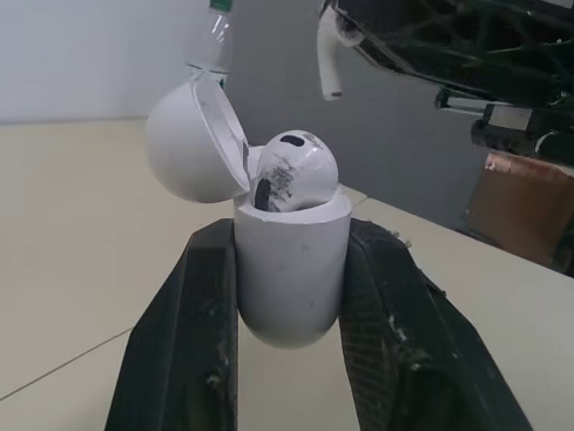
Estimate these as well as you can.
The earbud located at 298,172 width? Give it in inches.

0.5 inches.

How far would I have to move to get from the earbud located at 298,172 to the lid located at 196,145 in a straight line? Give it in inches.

0.7 inches.

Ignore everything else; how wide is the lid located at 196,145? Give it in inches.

0.7 inches.

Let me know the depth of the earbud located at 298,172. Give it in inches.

3.0 inches.

